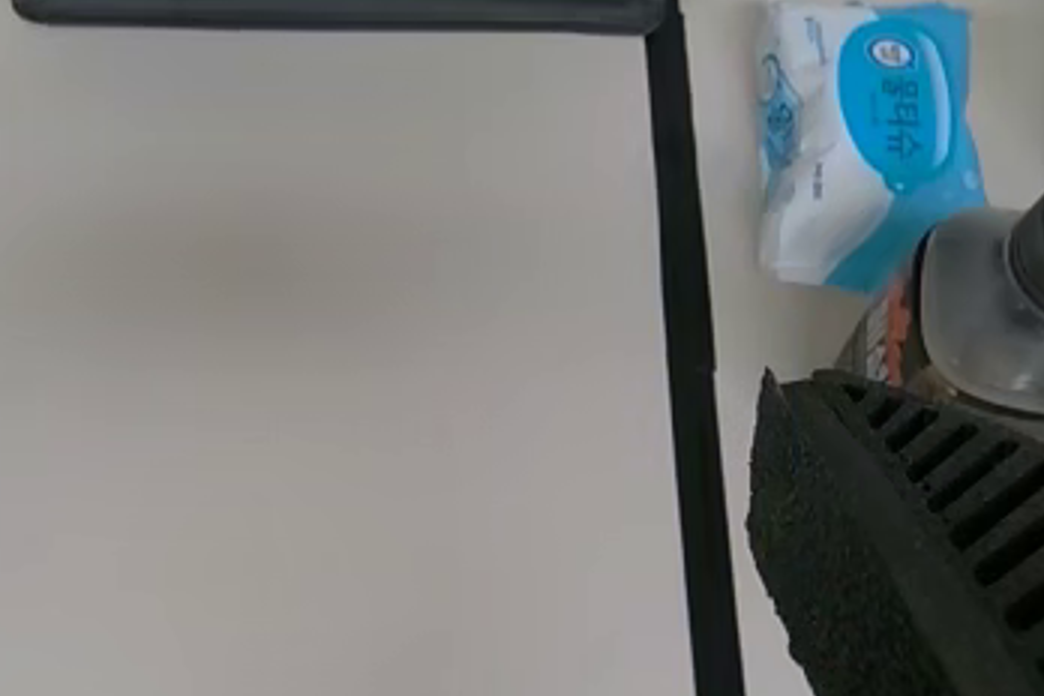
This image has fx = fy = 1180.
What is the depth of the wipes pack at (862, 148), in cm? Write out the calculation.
Real size ≈ 8.3 cm
Edge pixels: (763, 148), (973, 148)
Size in the image = 973 − 763 = 210 px
Distance = focal length × real size / size in the image = 1180 × 8.3 / 210 = 46.6 cm
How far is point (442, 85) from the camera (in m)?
0.532
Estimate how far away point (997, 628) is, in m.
0.077
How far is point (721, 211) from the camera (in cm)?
50.7
